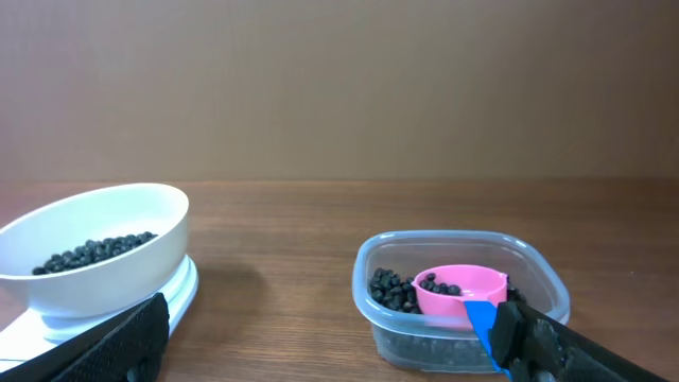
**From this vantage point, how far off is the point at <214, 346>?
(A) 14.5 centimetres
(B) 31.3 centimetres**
B

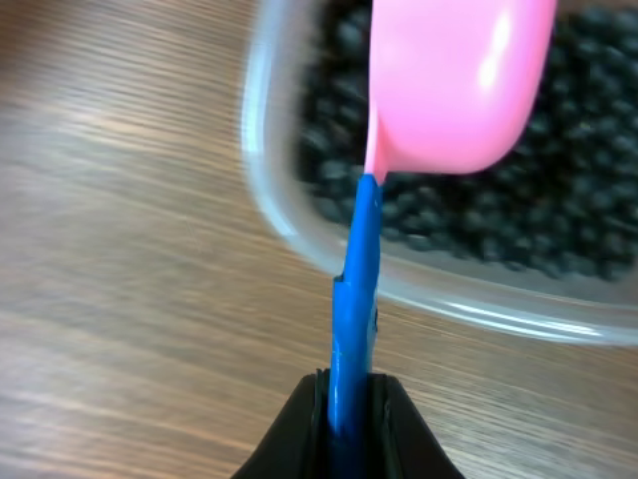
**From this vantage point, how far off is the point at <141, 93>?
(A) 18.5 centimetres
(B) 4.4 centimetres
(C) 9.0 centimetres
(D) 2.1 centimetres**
A

